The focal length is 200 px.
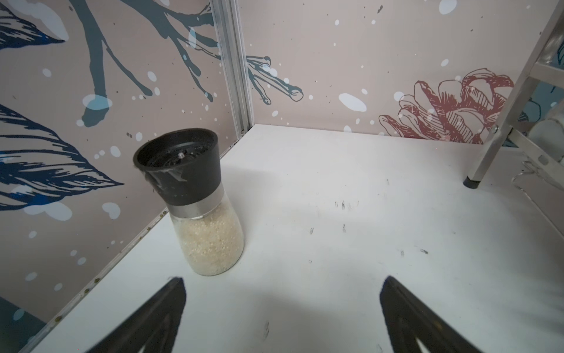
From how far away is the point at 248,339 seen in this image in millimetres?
164

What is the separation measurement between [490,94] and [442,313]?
1.307 ft

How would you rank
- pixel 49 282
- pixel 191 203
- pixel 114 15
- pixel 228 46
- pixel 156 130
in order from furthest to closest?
pixel 228 46 → pixel 156 130 → pixel 114 15 → pixel 49 282 → pixel 191 203

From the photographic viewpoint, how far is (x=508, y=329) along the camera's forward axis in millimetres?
158

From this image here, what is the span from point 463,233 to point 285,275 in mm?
210

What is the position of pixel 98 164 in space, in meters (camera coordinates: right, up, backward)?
(-0.235, 0.009, -0.254)

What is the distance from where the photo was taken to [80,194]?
24.0 centimetres

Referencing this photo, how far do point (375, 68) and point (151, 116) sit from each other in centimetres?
41.9

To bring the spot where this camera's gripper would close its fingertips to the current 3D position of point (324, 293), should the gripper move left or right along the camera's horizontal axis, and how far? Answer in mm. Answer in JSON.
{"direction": "right", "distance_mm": 42}

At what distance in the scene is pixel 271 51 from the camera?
0.44 metres

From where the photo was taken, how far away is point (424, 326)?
0.218 feet

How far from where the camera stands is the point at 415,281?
190 millimetres

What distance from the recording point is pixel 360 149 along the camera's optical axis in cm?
38.2

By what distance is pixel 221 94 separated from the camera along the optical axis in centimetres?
46.3

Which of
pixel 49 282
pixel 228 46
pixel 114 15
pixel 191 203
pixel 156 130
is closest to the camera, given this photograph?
pixel 191 203

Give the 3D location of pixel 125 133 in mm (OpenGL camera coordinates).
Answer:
(-220, 50, -280)

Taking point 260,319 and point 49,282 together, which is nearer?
point 260,319

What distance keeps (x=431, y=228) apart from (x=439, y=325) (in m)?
0.21

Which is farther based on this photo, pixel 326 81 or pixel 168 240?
pixel 326 81

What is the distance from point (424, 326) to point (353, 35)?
0.44m

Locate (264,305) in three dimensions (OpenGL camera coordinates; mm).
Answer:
(-16, -115, -183)

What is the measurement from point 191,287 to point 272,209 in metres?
0.12

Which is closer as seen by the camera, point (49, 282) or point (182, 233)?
point (182, 233)

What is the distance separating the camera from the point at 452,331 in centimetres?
6.3

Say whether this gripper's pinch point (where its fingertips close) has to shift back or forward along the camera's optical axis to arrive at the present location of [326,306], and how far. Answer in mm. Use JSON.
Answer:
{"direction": "forward", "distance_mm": 85}

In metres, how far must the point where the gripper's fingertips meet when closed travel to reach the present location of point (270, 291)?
0.11

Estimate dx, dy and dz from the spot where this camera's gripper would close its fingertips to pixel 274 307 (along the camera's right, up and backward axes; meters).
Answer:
(-0.005, -0.065, -0.087)
